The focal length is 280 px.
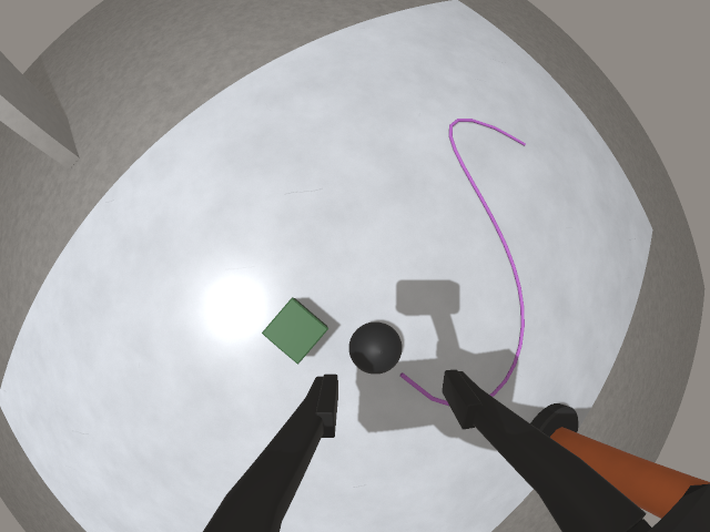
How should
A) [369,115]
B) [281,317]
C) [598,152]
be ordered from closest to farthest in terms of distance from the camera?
[281,317]
[369,115]
[598,152]

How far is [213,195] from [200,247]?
0.05 m

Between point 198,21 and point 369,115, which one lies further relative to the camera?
point 198,21

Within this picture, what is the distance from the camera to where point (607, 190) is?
302 millimetres

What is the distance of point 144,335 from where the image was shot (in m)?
0.19

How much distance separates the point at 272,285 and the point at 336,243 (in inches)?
2.48

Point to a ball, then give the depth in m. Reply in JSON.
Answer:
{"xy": [375, 348], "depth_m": 0.181}

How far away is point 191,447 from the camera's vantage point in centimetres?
18.2

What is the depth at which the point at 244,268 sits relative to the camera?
21.3 centimetres

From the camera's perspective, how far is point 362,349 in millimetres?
183

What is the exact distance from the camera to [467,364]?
229mm

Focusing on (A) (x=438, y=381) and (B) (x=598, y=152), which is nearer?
(A) (x=438, y=381)

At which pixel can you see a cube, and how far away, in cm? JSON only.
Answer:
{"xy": [295, 330], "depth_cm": 18.1}

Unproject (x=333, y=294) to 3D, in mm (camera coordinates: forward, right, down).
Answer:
(221, -17, 23)

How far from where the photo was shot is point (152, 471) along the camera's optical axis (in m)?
0.17

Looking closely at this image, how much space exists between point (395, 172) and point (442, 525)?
0.38 meters

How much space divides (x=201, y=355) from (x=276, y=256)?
0.349 ft

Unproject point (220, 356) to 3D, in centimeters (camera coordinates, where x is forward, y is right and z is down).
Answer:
(20.0, -11.1, 7.4)

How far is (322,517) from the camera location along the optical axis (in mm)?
188
